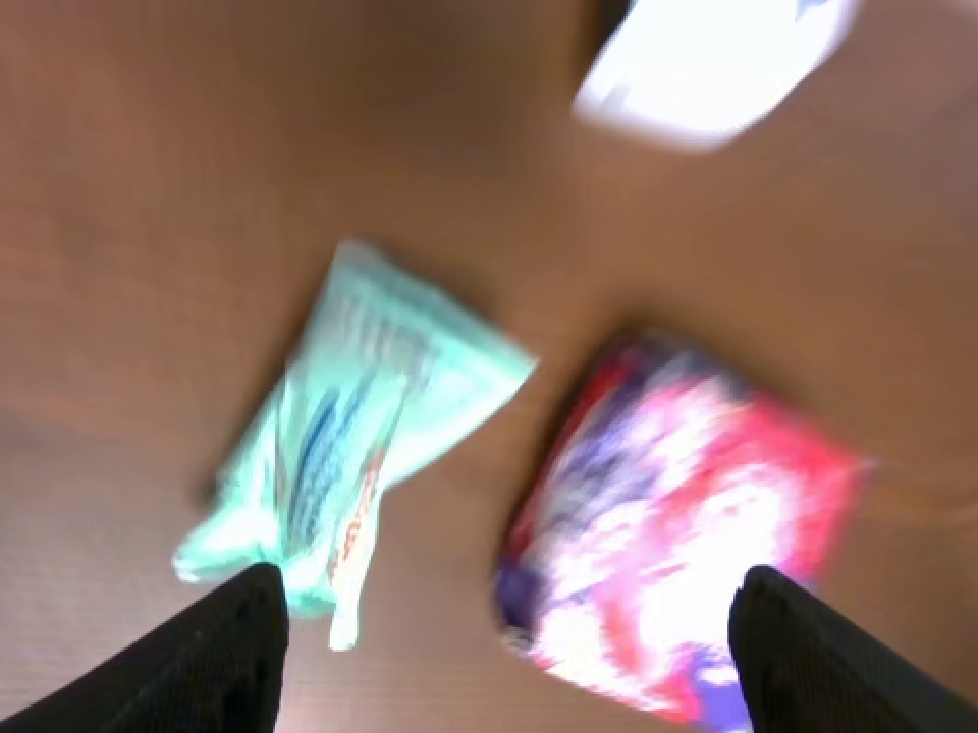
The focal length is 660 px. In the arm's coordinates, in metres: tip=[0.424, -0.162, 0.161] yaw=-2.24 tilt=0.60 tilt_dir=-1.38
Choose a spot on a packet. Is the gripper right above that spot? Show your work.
Packet: pixel (693, 489)
Where the gripper would land: (346, 470)
Offset right in the image ~ 0.124 m
Offset up in the image ~ -0.013 m
Image right, in the arm's axes = (cos(yaw), sin(yaw)) = (cos(-2.24), sin(-2.24)) = (-0.620, -0.784)
Image up, in the arm's axes = (-sin(yaw), cos(yaw)) = (0.784, -0.620)
Move = offset right * image right + offset up * image up = 0.124 * (-0.620, -0.784) + (-0.013) * (0.784, -0.620) = (-0.087, -0.089) m
New position = tip + move = (0.424, -0.162) + (-0.087, -0.089) = (0.337, -0.251) m
Distance to move = sqrt((-0.087)**2 + (-0.089)**2) = 0.124 m
Lined up (within 0.02 m)? 0.124 >= 0.02, so no
